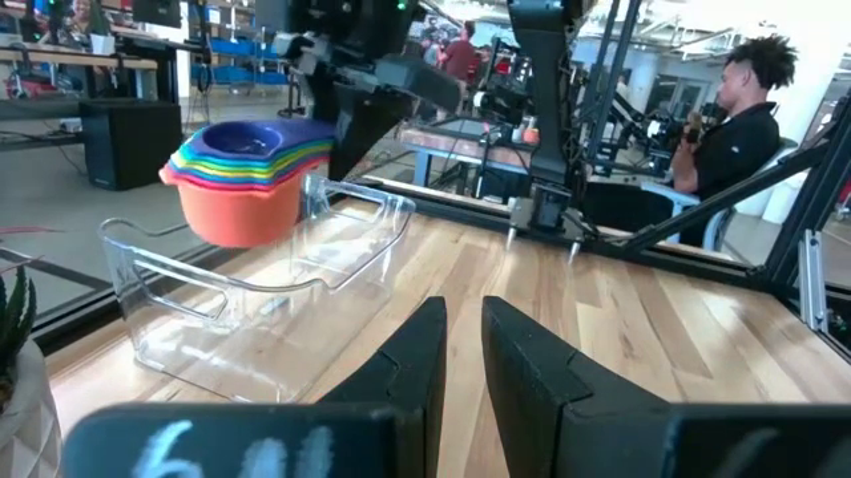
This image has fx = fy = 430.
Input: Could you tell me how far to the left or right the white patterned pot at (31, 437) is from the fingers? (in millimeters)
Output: 138 mm to the left
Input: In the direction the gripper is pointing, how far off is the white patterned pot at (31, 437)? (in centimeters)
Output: Roughly 1.1 cm
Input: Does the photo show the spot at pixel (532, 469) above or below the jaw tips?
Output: Below
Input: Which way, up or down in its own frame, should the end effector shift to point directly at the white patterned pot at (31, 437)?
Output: Down
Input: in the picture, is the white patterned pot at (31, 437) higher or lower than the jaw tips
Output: Lower
